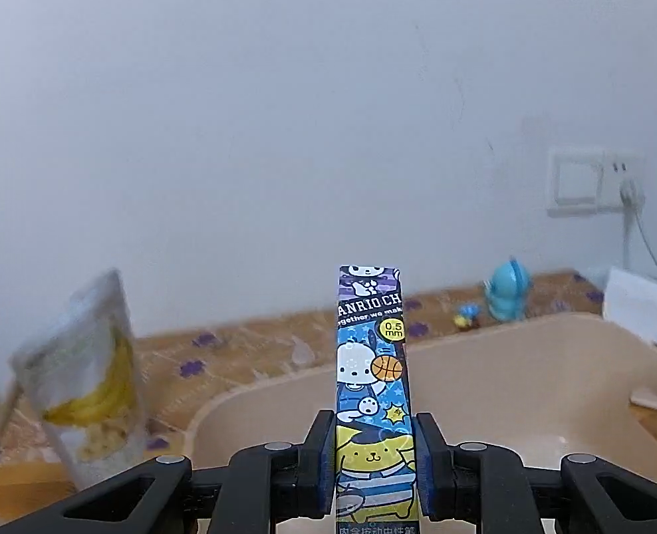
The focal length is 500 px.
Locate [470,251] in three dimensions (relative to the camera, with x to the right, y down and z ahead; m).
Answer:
(0.180, -0.021, 0.613)

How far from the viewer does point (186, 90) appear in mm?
478

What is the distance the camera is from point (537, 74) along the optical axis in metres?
0.533

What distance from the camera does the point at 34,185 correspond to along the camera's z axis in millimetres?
479

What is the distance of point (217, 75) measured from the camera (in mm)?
477

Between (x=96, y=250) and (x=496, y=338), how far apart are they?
43.5 cm

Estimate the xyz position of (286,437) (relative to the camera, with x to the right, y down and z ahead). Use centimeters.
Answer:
(-2.8, 10.8, 30.2)

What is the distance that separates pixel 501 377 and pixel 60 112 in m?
0.493

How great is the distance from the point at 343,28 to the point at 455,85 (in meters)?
0.144

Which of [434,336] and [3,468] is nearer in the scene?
[3,468]

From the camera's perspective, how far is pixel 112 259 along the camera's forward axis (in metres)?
0.532

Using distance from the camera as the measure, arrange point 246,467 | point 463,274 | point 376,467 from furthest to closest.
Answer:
point 463,274 > point 376,467 > point 246,467

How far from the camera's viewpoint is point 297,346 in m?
0.532

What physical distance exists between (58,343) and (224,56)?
0.321 m

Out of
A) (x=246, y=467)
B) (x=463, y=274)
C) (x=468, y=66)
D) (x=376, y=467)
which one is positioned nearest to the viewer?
(x=246, y=467)

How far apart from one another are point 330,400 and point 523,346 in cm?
13.9

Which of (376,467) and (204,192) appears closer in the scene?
(376,467)

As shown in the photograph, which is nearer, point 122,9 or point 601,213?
point 122,9

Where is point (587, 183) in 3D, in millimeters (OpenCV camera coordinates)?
(347, -119, 602)

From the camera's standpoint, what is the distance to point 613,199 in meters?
0.618

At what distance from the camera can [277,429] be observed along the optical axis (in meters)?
0.298

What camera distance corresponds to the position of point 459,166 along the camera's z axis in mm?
566

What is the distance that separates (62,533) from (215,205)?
1.607 feet
